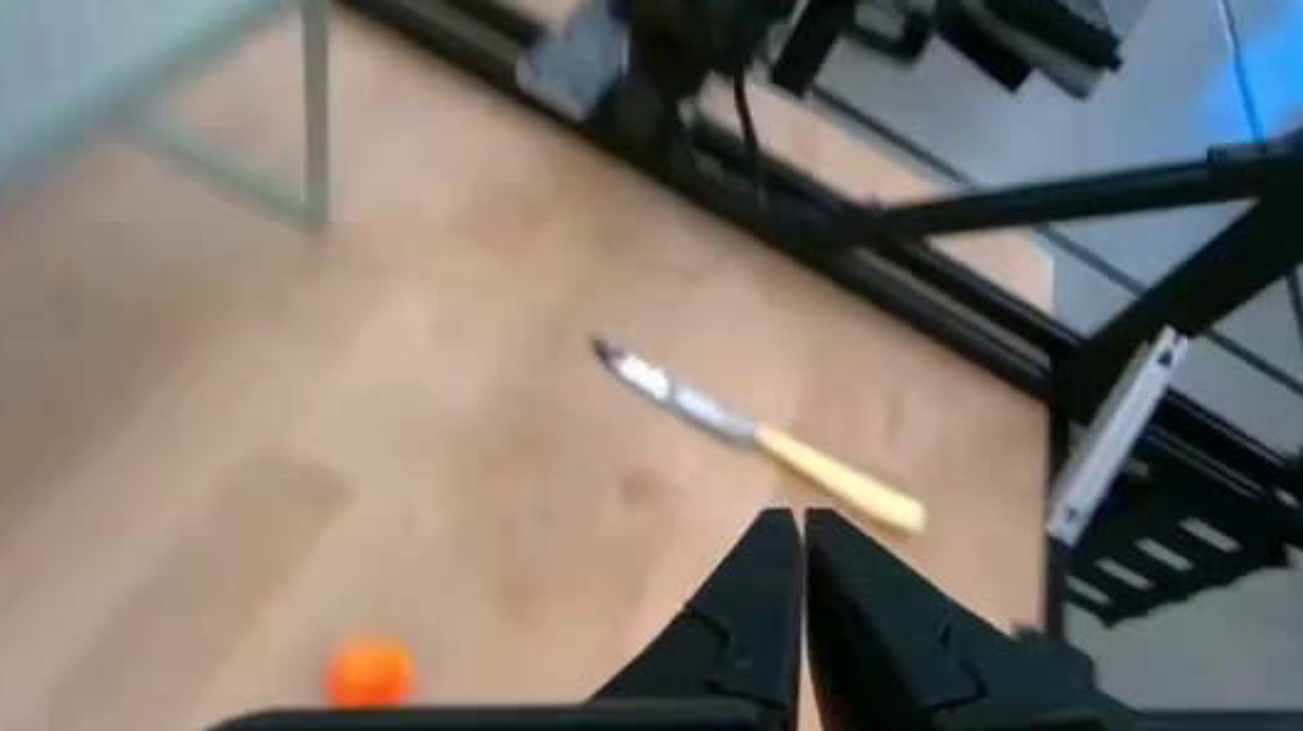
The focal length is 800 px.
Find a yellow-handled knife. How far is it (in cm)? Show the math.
Location: (764, 439)
Opposite edges: (593, 350), (925, 525)
Apparent size = √((925 − 593)² + (525 − 350)²) = 375 px
Real size ≈ 21.7 cm
Distance from the camera = focal length × real size / apparent size = 800 × 21.7 / 375 = 46.3 cm
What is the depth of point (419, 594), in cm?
34.5
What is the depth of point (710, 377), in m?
0.47
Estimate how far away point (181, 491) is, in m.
0.33
